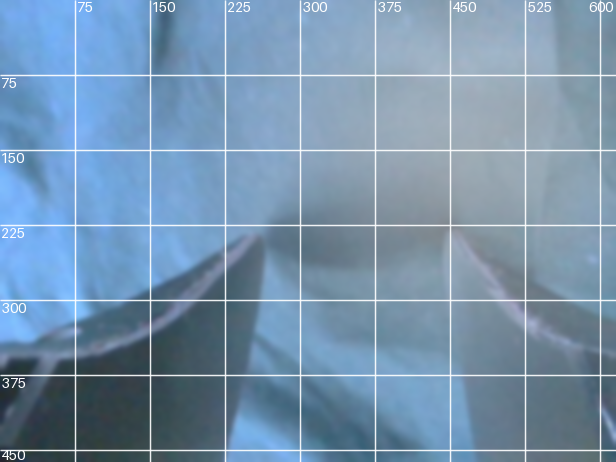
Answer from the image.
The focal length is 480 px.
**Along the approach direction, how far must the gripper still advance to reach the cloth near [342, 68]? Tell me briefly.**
The along-axis distance from the fingertips to the cloth near [342, 68] works out to 2.8 centimetres.

